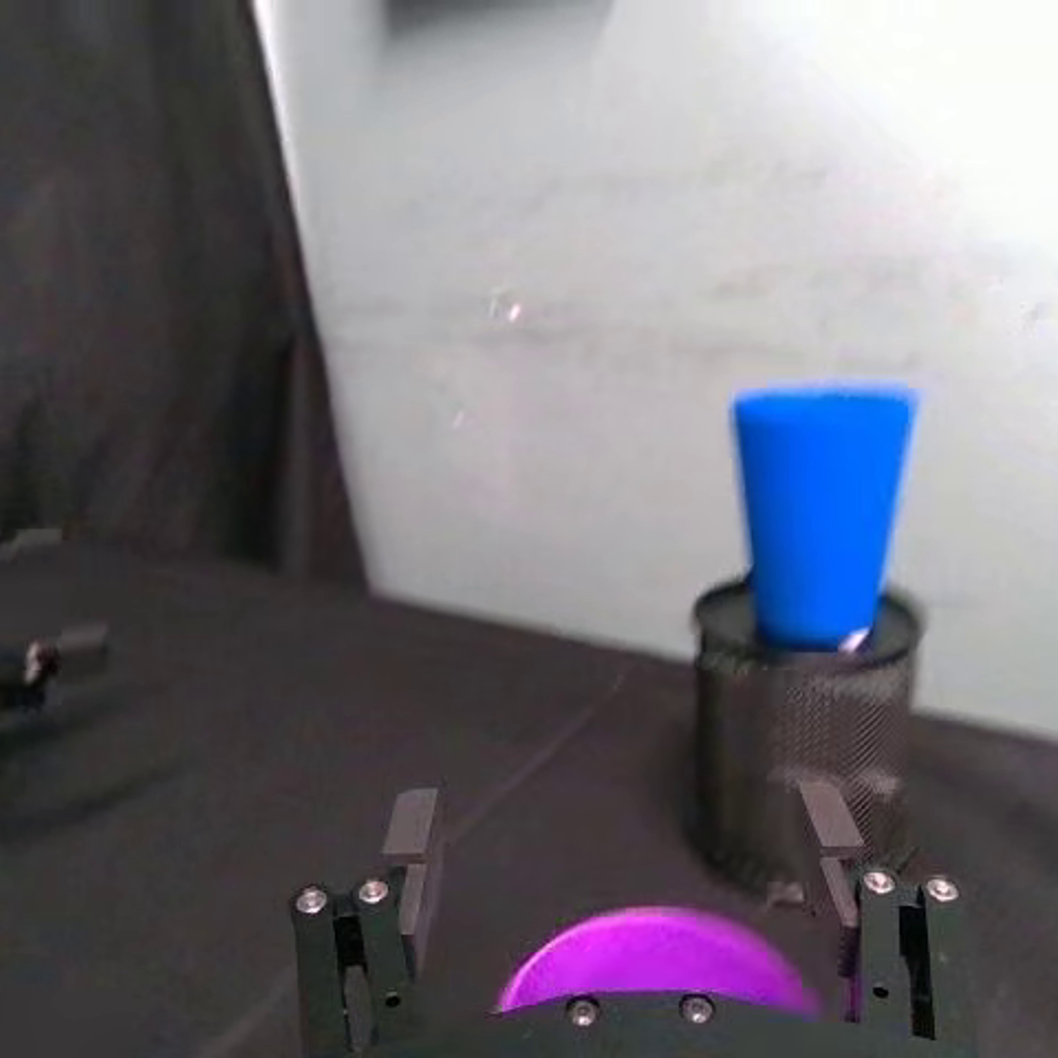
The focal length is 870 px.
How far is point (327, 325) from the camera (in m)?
1.01
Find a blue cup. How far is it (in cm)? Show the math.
Pixel: (823, 450)
Edges: (746, 516), (893, 516)
Apparent span = 893 - 746 = 147 px
True span ≈ 4.9 cm
Depth = focal length × true span / apparent span = 870 × 4.9 / 147 = 29.0 cm
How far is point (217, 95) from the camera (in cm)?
86.8
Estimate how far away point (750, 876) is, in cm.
32.0
